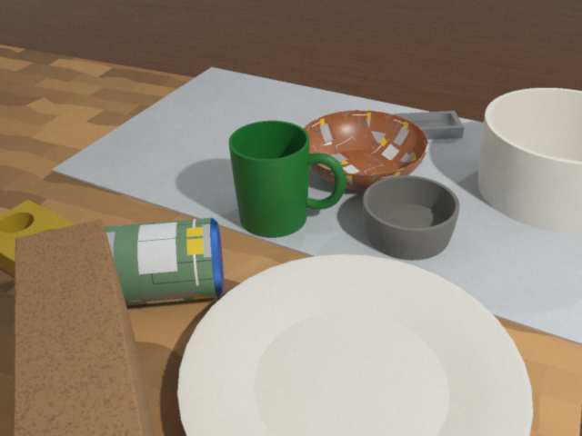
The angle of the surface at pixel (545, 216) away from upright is 6°.
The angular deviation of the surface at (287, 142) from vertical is 2°.
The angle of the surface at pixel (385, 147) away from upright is 50°.
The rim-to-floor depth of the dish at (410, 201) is 1.1 inches.
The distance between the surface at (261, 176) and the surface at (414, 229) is 5.4 inches.
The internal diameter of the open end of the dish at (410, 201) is 3.1 inches.
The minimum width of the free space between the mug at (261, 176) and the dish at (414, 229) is 0.7 inches.
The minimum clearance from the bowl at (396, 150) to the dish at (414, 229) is 0.2 inches.
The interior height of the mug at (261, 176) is 3.3 inches.
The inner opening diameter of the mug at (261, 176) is 2.6 inches.
